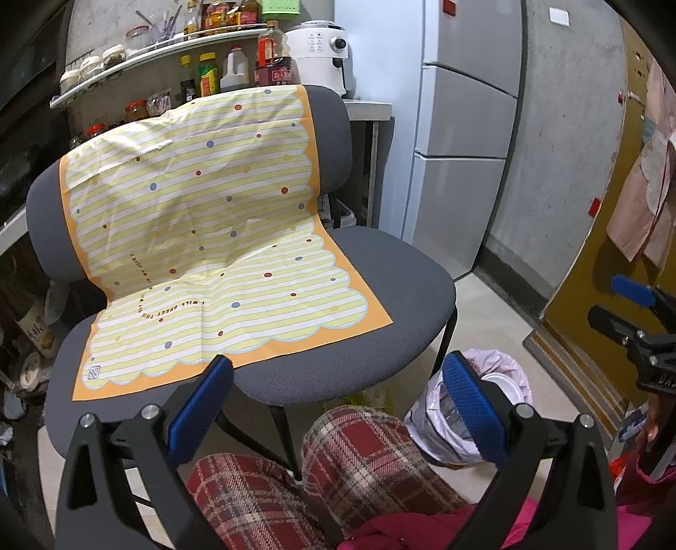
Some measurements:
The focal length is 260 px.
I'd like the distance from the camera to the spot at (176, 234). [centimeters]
The camera is separated from the spot at (176, 234) by 44.9 cm.

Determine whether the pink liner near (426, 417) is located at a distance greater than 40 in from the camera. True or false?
false

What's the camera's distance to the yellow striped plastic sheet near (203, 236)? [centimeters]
The distance between the lens and the yellow striped plastic sheet near (203, 236) is 48.4 cm.

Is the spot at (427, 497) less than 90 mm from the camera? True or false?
false

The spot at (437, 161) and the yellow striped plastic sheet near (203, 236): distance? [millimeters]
From the spot at (437, 161) to the yellow striped plastic sheet near (203, 236) it is 622 mm.

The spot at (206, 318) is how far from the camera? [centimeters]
Along the camera's viewing axis, the spot at (206, 318) is 39.4 cm out.

